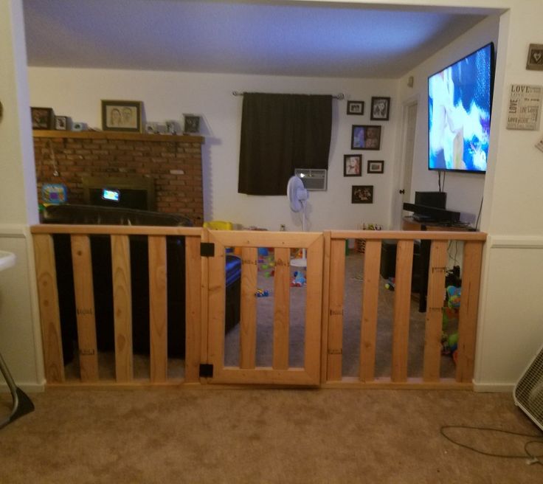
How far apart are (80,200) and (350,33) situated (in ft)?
13.2

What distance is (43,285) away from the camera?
6.84 ft

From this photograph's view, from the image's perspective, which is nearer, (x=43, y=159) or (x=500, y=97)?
(x=500, y=97)

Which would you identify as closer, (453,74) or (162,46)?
(453,74)

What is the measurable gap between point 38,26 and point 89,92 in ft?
5.79

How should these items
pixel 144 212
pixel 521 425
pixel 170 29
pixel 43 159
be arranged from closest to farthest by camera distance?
pixel 521 425 → pixel 144 212 → pixel 170 29 → pixel 43 159

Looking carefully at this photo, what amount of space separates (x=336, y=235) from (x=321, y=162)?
3.78 metres

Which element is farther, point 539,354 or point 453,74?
point 453,74

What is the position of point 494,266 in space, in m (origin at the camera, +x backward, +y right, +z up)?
(-2.12, 1.14, -0.13)

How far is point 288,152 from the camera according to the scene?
5.61 meters

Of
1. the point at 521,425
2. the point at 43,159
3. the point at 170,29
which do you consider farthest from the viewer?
the point at 43,159

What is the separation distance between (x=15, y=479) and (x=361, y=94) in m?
5.47

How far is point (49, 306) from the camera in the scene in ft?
6.91

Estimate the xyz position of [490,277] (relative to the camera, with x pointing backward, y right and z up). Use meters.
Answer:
(-2.13, 1.12, -0.18)

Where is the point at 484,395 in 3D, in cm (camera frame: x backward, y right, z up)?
(-219, 112, -81)

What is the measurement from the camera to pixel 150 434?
72.9 inches

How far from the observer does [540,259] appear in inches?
83.2

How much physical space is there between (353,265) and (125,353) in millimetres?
3325

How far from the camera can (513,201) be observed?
207cm

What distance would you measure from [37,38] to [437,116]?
4.05m

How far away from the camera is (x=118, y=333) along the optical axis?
216cm

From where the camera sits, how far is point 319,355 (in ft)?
7.11

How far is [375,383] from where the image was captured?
224 centimetres
